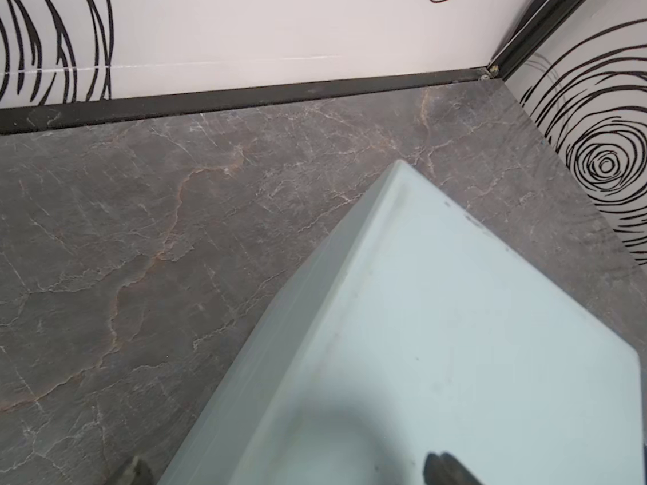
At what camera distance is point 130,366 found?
22.9 centimetres

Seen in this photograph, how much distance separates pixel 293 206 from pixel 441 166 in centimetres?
21.4

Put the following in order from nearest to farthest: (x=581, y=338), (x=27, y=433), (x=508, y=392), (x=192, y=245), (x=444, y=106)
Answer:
(x=508, y=392), (x=581, y=338), (x=27, y=433), (x=192, y=245), (x=444, y=106)

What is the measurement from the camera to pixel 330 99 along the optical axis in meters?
0.43

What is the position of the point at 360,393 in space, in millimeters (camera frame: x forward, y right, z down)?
(108, 10, 40)

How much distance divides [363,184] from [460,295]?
26.4cm

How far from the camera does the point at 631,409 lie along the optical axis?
6.32 inches

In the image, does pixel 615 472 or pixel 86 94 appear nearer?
pixel 615 472

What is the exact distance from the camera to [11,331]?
0.21m

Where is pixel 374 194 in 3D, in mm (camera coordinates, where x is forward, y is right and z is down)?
(156, 19, -18)

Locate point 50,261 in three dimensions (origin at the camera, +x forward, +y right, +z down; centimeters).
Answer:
(23.3, -17.8, 1.1)

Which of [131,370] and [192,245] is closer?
[131,370]

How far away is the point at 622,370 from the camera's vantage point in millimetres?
169

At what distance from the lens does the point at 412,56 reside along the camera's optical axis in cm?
56.1

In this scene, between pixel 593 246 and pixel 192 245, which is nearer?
pixel 192 245

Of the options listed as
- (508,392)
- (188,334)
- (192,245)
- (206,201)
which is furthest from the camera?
(206,201)

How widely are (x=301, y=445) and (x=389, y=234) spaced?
0.07m

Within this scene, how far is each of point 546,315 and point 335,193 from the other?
0.779ft

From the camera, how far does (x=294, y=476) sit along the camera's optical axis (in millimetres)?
90

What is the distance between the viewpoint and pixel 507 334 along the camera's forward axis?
0.14m

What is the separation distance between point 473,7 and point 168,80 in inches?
17.15

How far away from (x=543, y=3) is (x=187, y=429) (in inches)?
28.24

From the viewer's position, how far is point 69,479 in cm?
19.2
